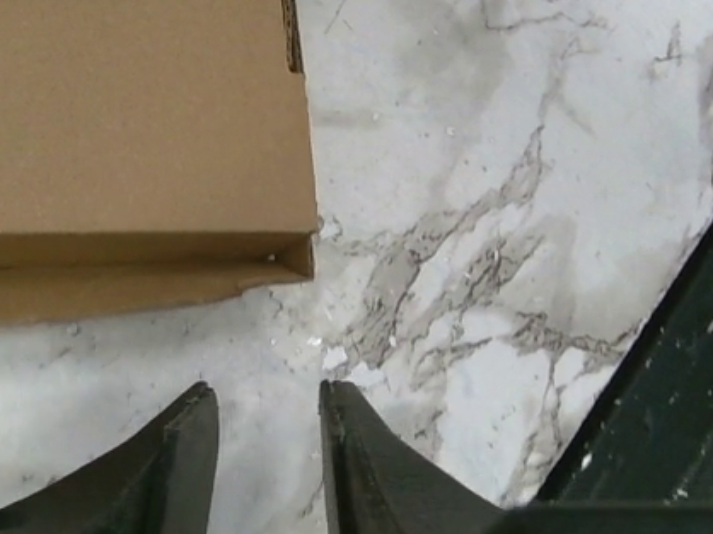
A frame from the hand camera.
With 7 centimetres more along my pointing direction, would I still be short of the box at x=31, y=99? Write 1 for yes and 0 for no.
0
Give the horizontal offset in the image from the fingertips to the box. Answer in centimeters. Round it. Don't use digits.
five centimetres to the left
